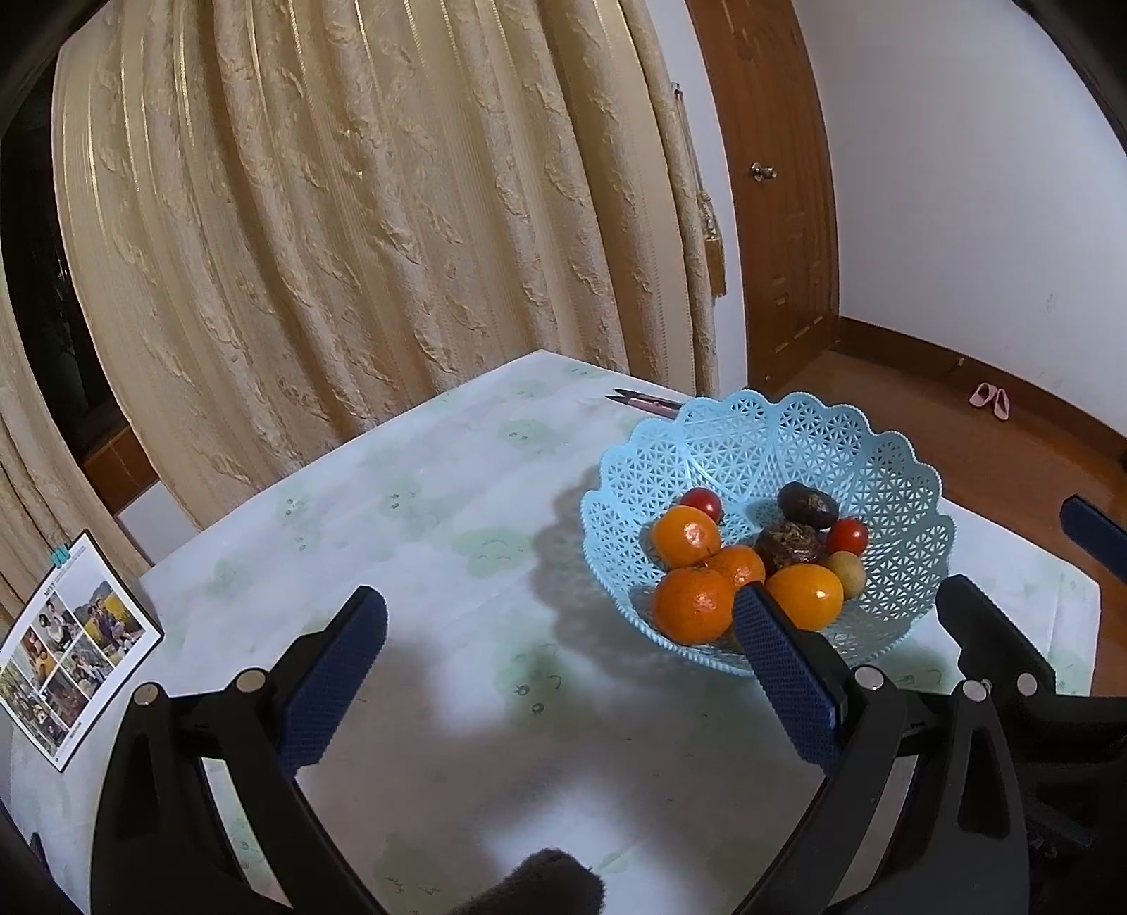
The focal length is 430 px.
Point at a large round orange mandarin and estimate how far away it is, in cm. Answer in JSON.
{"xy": [682, 538], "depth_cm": 23.3}
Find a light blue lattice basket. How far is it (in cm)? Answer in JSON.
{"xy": [741, 446], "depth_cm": 29.6}
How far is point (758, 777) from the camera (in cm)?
14.3
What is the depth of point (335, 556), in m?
0.339
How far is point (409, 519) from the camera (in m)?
0.359
